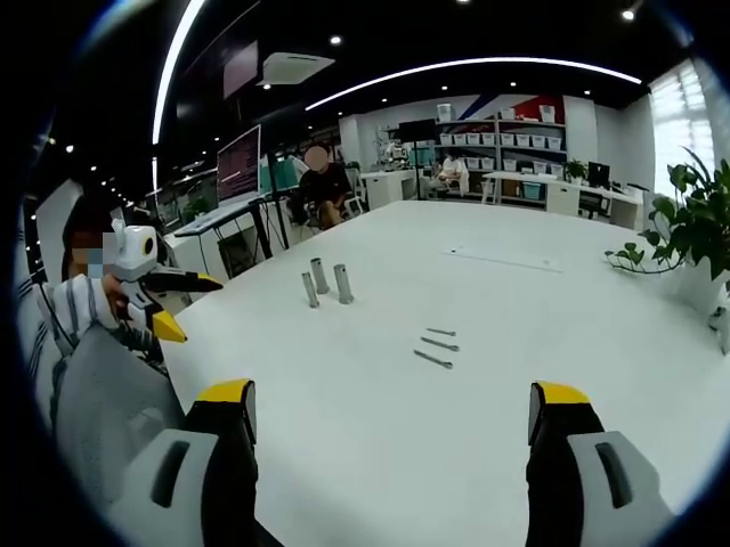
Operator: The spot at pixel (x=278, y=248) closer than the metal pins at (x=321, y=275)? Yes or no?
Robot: No.
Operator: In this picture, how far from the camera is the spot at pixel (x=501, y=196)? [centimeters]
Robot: Around 432.7 centimeters.
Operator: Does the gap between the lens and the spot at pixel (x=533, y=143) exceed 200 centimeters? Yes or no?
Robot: Yes.
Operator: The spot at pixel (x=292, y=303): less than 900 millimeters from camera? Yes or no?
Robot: Yes.
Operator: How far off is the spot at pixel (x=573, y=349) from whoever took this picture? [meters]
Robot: Around 0.232 meters.
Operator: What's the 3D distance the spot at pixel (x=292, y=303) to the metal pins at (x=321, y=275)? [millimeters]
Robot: Around 75 millimeters.
